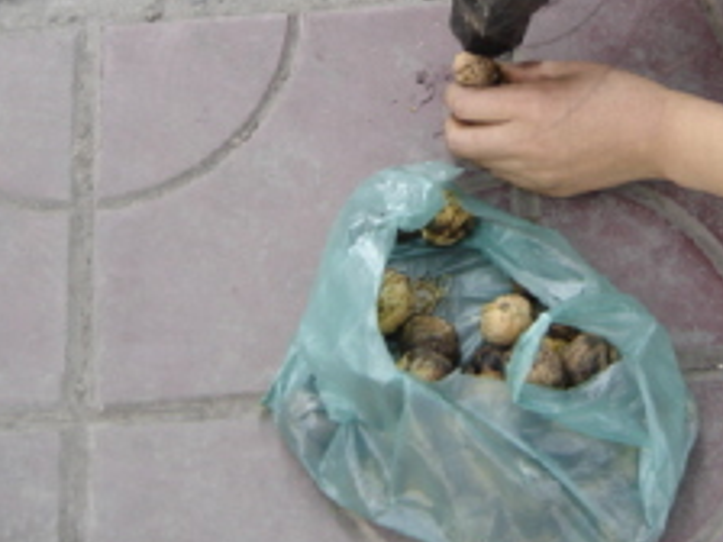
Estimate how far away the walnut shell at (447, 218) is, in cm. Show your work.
Edge pixels: (459, 200), (427, 243)
True span ≈ 7.1 cm
Span in pixels = √((459 − 427)² + (243 − 200)²) = 54 px
Focal length ≈ 1330 px
Depth = focal length × true span / span in pixels = 1330 × 7.1 / 54 = 174.9 cm
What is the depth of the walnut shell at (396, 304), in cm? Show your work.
Edge pixels: (403, 274), (386, 338)
True span ≈ 8.4 cm
Span in pixels = √((403 − 386)² + (338 − 274)²) = 66 px
Depth = focal length × true span / span in pixels = 1330 × 8.4 / 66 = 169.3 cm
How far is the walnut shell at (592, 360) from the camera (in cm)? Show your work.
Edge pixels: (566, 382), (615, 349)
True span ≈ 7.5 cm
Span in pixels = √((615 − 566)² + (382 − 349)²) = 59 px
Depth = focal length × true span / span in pixels = 1330 × 7.5 / 59 = 169.1 cm
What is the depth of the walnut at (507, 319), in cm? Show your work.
Edge pixels: (479, 319), (534, 319)
True span ≈ 6.9 cm
Span in pixels = 534 − 479 = 55 px
Depth = focal length × true span / span in pixels = 1330 × 6.9 / 55 = 166.9 cm
